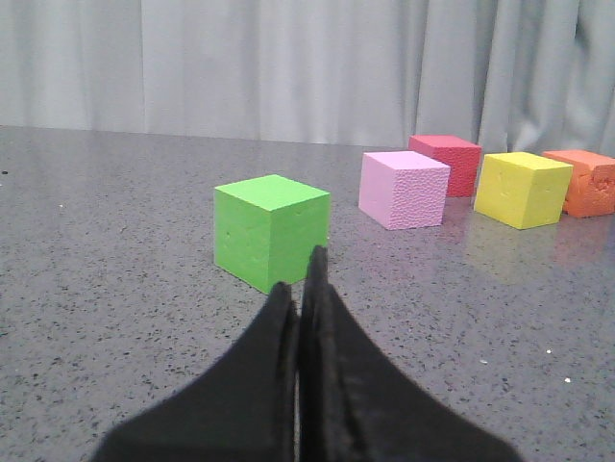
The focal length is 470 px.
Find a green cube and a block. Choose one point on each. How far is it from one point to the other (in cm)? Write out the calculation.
Green cube: at (272, 217), depth: about 30.2 cm
Block: at (402, 192), depth: about 43.3 cm
Difference across the image: about 11.1 cm
Depth difference = 43.3 - 30.2 = 13.1 cm
Total distance = sqrt(difference across the image^2 + depth difference^2) = sqrt(11.1^2 + 13.1^2) = 17.2 cm
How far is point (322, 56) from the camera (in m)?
0.75
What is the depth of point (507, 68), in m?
0.76
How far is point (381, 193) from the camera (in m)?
0.45
